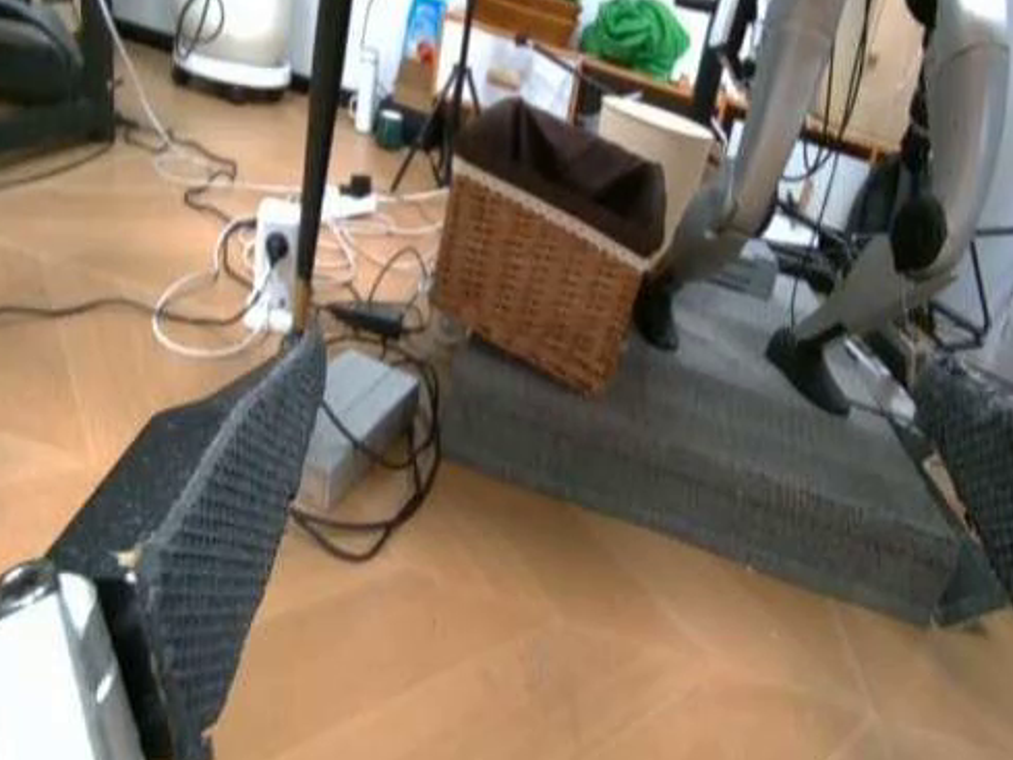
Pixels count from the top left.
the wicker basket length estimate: 11.6 inches
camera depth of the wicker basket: 39.2 inches
